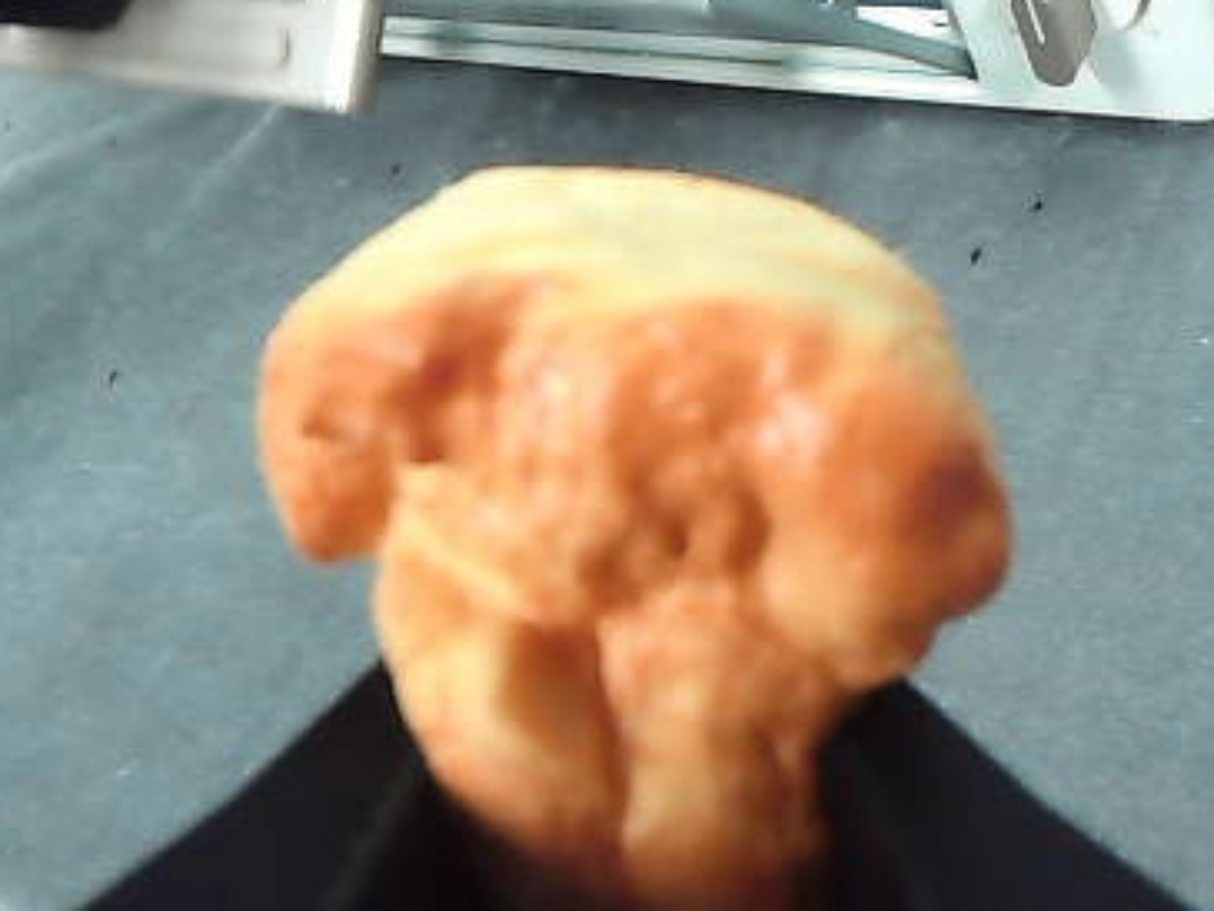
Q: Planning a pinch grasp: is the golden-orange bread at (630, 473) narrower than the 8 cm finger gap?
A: Yes.
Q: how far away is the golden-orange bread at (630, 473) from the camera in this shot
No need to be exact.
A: 8 cm.
